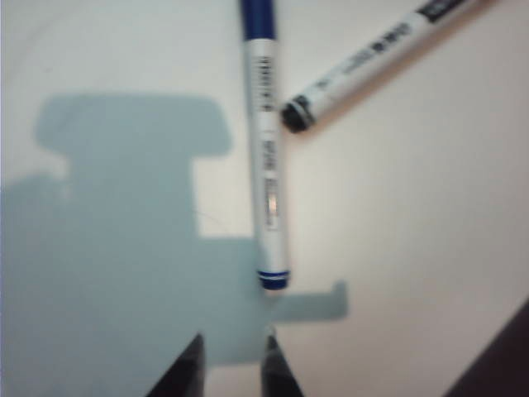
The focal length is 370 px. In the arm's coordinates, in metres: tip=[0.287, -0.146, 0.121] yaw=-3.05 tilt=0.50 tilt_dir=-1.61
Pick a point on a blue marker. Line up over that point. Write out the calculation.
Blue marker: at (266, 158)
Spot straight below the gripper: (239, 272)
Error right in the picture ≈ 0.012 m
Error up in the picture ≈ 0.056 m
Picture right, in the arm's axes = (cos(yaw), sin(yaw)) = (cos(-3.05), sin(-3.05)) = (-0.996, -0.091)
Picture up, in the arm's axes = (-sin(yaw), cos(yaw)) = (0.091, -0.996)
Move = error right * picture right + error up * picture up = 0.012 * (-0.996, -0.091) + 0.056 * (0.091, -0.996) = (-0.007, -0.057) m
Goal = tip + move = (0.287, -0.146) + (-0.007, -0.057) = (0.280, -0.203) m
Distance to move = sqrt((-0.007)^2 + (-0.057)^2) = 0.057 m
Lined up already (within 0.02 m)? 0.057 >= 0.02, so no
